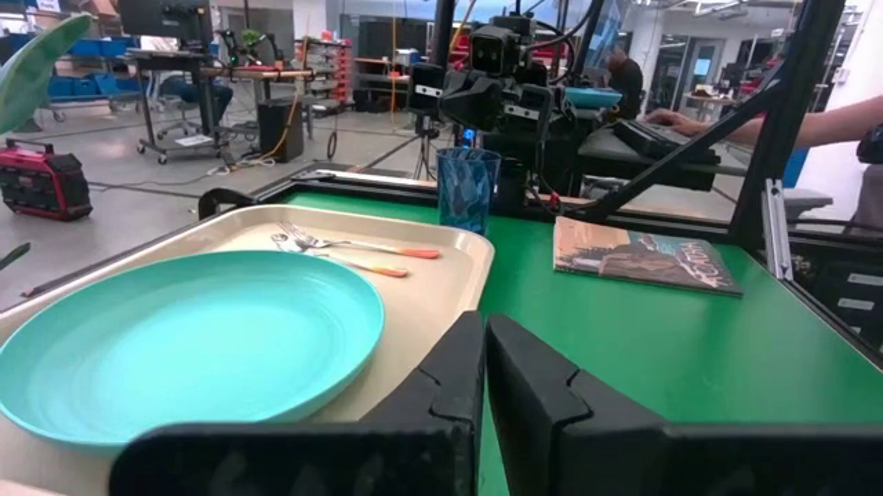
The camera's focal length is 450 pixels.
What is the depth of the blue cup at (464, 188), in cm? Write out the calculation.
True size ~ 7.3 cm
Edges: (438, 184), (491, 193)
Size in pixels = sqrt((491 - 438)**2 + (193 - 184)**2) = 54 px
Depth = focal length * true size / size in pixels = 450 * 7.3 / 54 = 60.8 cm
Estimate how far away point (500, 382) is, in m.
0.088
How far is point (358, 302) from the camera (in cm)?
39.9
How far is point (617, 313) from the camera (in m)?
0.459
